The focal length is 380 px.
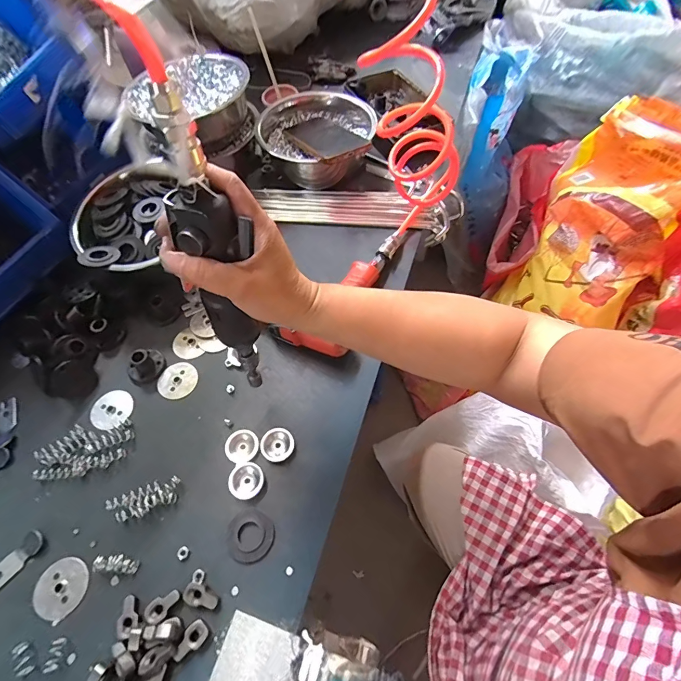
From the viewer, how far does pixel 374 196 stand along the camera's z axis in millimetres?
594

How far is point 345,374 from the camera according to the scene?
45.2 centimetres

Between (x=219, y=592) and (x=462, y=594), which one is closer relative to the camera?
(x=219, y=592)

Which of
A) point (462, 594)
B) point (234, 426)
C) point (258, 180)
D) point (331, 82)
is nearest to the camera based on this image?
point (234, 426)

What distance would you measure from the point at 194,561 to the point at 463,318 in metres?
0.327

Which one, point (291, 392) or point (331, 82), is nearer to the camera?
point (291, 392)

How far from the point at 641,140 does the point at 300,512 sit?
83.3cm

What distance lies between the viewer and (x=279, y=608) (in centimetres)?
33.7

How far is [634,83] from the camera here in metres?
0.915

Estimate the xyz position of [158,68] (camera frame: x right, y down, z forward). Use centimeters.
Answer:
(-9.1, -13.6, 19.1)

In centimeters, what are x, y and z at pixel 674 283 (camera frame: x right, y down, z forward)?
(61.1, -10.5, 70.0)

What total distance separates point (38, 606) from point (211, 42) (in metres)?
0.998

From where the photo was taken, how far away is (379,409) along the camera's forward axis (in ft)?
3.129

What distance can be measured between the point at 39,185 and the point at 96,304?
11.66 inches

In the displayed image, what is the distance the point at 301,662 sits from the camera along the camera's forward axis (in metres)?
0.296

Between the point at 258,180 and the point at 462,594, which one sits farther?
the point at 258,180

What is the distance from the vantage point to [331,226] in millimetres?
584

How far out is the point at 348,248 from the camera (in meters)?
0.563

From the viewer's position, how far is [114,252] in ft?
1.551

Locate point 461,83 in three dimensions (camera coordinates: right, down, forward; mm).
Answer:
(253, -535, 796)

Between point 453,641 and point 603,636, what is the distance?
273 mm

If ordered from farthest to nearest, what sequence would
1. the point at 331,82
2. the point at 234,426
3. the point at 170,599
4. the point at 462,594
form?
the point at 331,82 > the point at 462,594 > the point at 234,426 > the point at 170,599

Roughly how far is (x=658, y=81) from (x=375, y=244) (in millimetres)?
932
